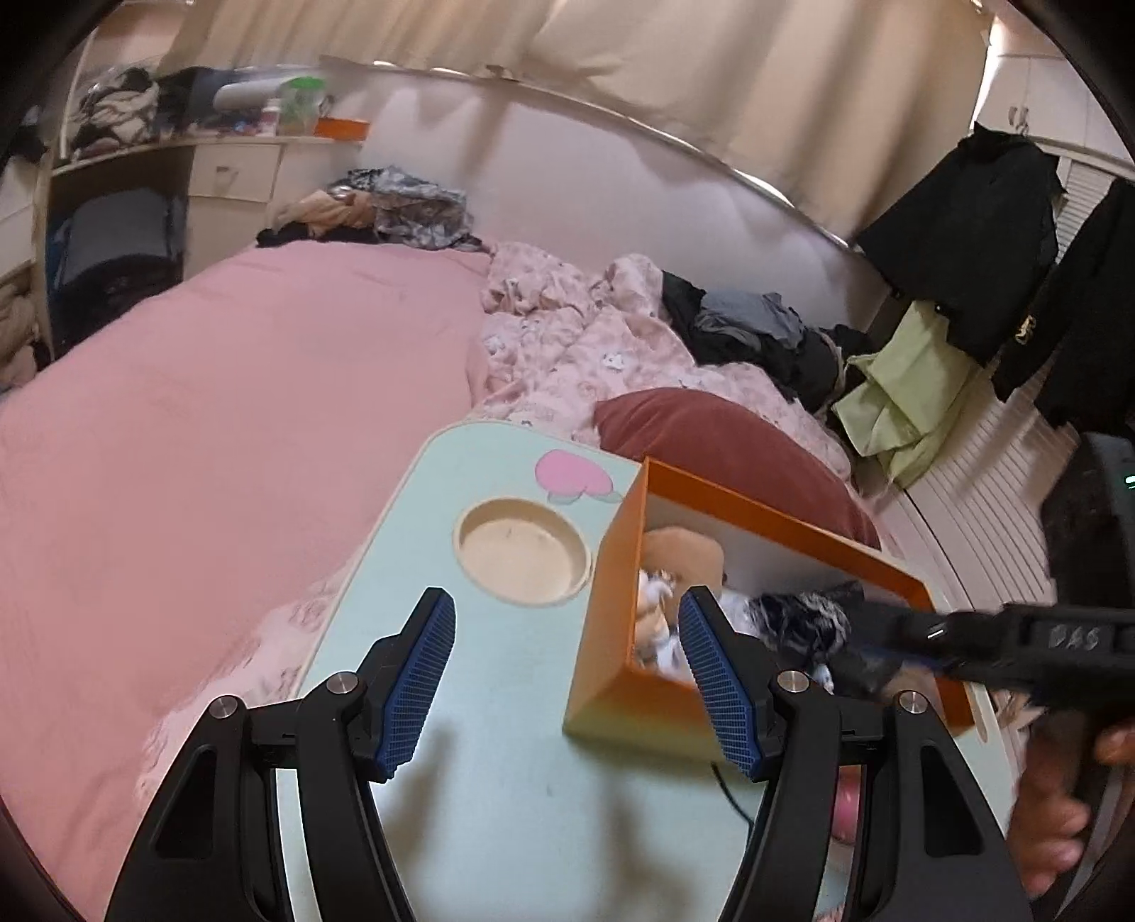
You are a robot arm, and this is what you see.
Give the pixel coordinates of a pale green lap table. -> [497, 781]
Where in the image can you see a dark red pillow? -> [710, 440]
